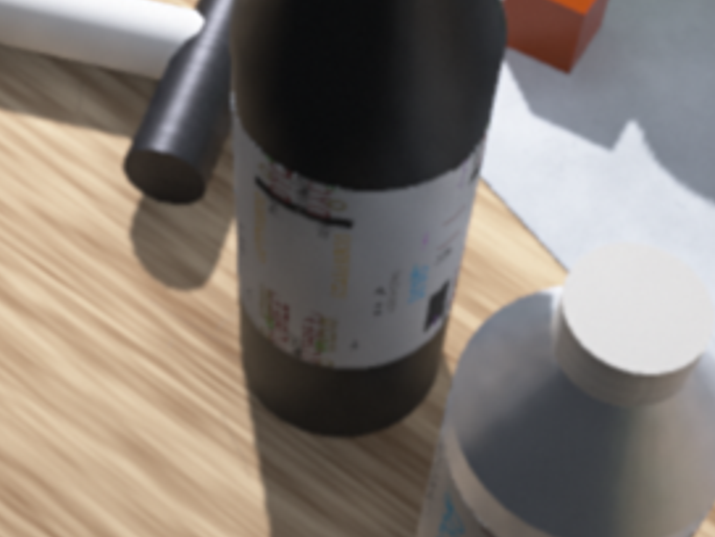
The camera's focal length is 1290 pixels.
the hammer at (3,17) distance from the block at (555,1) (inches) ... 7
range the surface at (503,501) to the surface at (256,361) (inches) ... 5
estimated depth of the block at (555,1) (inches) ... 17
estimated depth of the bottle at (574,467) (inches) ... 10
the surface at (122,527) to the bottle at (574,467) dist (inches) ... 6
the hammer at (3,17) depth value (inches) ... 17
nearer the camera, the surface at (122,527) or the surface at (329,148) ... surface at (329,148)
